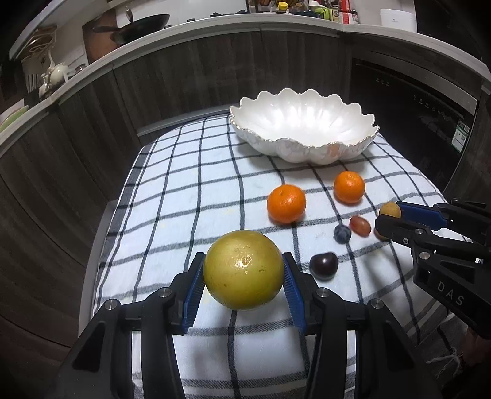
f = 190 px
gripper opening for the yellow-green fruit at 242,268	4.2 cm
object width the orange at 287,203	4.4 cm
which farther the yellow-green fruit at 242,268 or the orange at 287,203	the orange
the orange at 287,203 distance from the checked cloth at 198,184	14.8 cm
